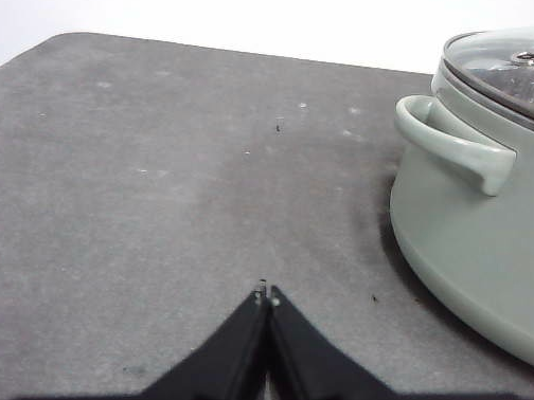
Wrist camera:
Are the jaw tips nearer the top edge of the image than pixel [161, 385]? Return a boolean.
True
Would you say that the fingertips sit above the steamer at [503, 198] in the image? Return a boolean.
False
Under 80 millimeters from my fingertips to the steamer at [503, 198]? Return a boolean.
False
